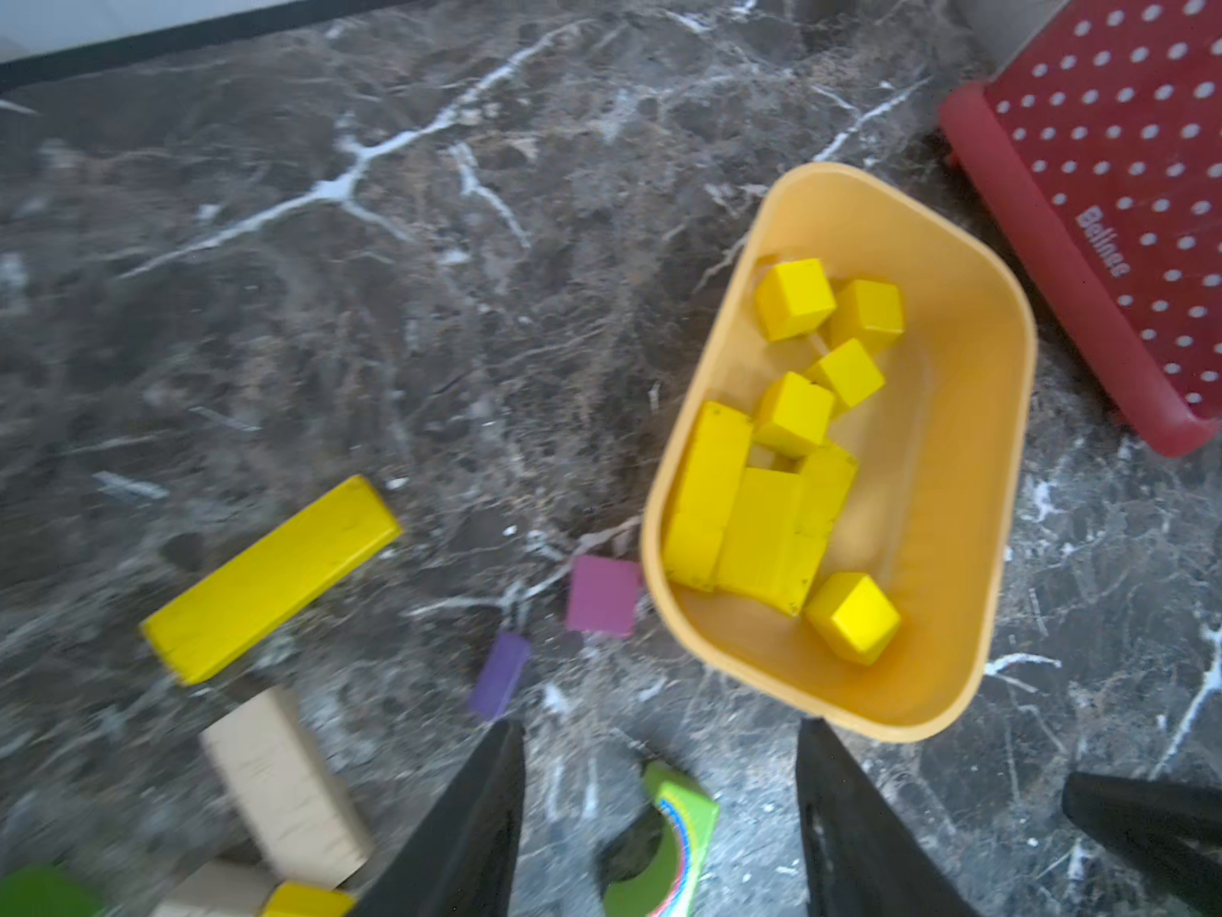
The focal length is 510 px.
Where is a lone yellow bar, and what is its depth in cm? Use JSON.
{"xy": [273, 579], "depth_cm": 21.1}
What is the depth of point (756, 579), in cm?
24.6
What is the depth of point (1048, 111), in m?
0.318
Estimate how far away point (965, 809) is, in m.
0.278
